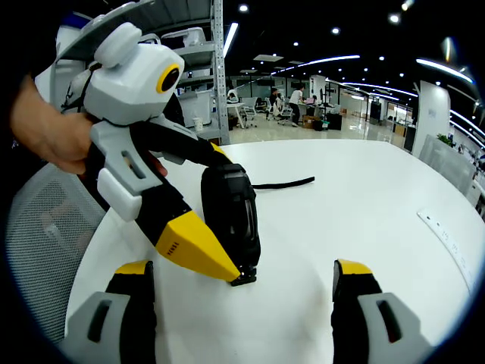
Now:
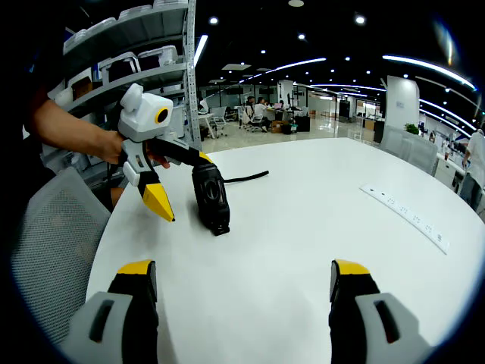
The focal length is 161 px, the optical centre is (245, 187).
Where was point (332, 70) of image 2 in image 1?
[365, 69]
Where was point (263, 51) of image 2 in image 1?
[296, 44]
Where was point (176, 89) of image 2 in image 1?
[205, 75]
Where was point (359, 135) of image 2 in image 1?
[389, 139]
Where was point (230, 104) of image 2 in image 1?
[261, 95]
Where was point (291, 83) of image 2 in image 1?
[323, 79]
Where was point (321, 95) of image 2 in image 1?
[353, 94]
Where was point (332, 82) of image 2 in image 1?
[364, 81]
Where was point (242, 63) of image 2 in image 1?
[274, 54]
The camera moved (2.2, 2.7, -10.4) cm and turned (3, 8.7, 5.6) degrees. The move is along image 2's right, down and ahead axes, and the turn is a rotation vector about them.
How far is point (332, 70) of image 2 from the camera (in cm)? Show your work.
Match in image 1: (365, 69)
Lens distortion: too large to triangulate
Depth ≈ 404.8 cm
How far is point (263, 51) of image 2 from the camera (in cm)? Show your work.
Match in image 1: (296, 44)
Lens distortion: too large to triangulate
Depth ≈ 351.7 cm
